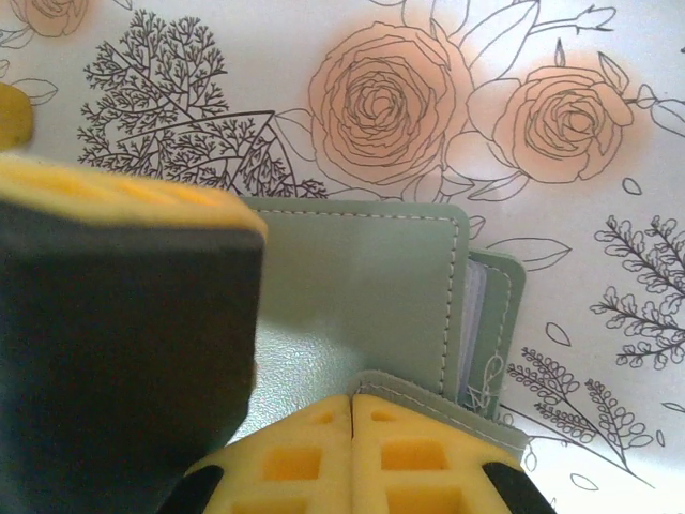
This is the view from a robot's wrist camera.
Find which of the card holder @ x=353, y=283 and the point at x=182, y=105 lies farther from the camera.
the point at x=182, y=105

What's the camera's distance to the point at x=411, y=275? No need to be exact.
0.09 m

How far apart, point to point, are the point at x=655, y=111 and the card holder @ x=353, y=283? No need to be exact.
0.07 m

